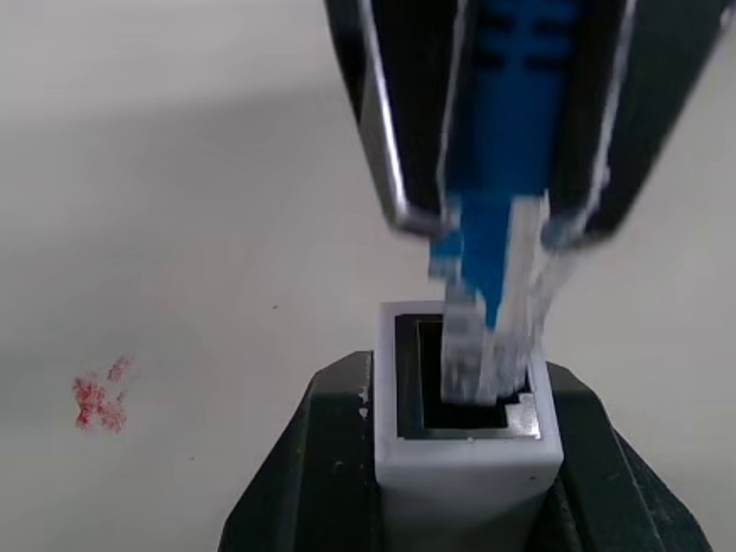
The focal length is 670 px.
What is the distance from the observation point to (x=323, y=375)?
0.08 metres

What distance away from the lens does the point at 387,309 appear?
0.08 metres

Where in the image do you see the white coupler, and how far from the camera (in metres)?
(470, 476), 0.065 metres

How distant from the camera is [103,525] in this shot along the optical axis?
96 mm

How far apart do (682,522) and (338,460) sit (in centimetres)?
3.4

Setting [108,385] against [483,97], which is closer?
[483,97]

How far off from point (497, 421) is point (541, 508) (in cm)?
1.1

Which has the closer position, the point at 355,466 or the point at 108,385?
the point at 355,466

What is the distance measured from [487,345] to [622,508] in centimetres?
2.0

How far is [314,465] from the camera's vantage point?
6.5 centimetres

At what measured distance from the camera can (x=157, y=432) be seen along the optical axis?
10.5cm

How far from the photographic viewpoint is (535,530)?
0.226 ft

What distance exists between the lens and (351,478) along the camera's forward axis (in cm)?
6.2

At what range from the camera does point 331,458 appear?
0.213 ft

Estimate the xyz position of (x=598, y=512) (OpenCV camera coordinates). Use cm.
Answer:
(2.1, 2.2, 6.0)

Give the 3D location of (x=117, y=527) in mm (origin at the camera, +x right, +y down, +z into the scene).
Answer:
(-37, 37, 95)

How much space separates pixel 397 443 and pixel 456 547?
18 mm
